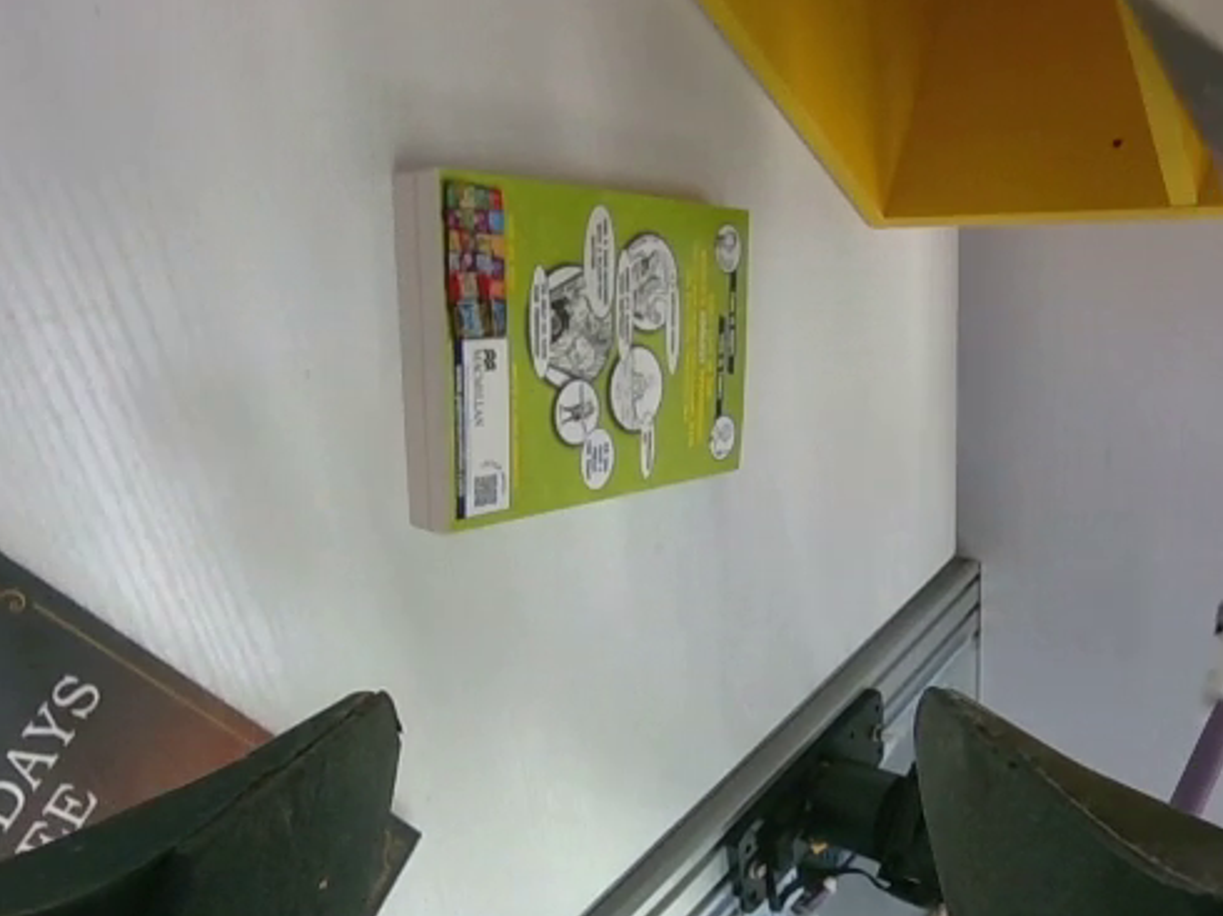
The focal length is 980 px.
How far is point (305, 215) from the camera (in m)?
0.324
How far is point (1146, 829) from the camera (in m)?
0.089
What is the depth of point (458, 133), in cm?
36.5
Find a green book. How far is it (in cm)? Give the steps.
Location: (570, 313)
Edge pixels: (571, 185), (571, 505)
Size in pixels = 505 − 185 = 320 px
Actual size ≈ 12.9 cm
Distance = focal length × actual size / size in pixels = 980 × 12.9 / 320 = 39.5 cm
